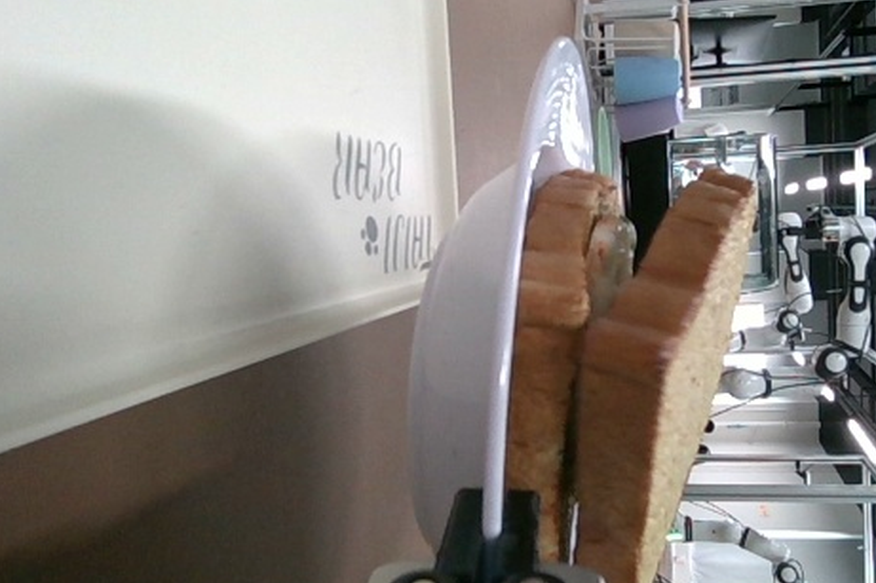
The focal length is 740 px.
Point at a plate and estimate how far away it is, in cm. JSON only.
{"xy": [466, 310], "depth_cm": 16.6}
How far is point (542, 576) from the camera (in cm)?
12.3
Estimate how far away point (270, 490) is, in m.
0.258
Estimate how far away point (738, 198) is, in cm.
21.0
